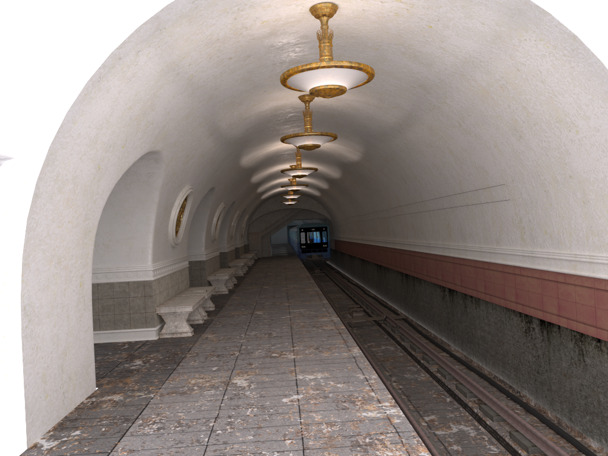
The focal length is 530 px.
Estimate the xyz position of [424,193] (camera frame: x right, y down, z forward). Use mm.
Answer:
(2659, -751, 11589)

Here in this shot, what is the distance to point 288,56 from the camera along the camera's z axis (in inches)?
275

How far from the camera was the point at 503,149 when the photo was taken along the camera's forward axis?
7.11 meters

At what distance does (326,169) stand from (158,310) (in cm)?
1118

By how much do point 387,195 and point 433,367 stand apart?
6.35m

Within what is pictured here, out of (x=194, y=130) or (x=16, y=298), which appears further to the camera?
(x=194, y=130)

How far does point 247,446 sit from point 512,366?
569cm

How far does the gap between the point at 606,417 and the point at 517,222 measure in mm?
2779

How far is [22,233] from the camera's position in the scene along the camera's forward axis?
595 centimetres

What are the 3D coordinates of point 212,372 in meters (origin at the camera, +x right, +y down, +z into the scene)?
(-1.10, 1.75, 6.36)

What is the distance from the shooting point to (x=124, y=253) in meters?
8.61

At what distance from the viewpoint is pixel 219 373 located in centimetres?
629

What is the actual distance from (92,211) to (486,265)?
249 inches

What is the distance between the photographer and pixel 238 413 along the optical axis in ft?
16.0

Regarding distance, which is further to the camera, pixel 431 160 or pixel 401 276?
pixel 401 276

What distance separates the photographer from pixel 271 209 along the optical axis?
1309 inches

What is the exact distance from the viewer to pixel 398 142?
10646mm

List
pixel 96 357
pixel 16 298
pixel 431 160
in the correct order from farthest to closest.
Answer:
1. pixel 431 160
2. pixel 96 357
3. pixel 16 298

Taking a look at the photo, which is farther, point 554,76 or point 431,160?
point 431,160

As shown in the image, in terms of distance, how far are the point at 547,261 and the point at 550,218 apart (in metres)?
0.59

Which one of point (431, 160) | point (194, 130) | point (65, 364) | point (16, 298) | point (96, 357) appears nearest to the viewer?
point (65, 364)

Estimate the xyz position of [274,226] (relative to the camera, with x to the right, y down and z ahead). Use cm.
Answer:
(-199, -10, 3488)

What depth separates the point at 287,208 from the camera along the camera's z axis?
110 ft
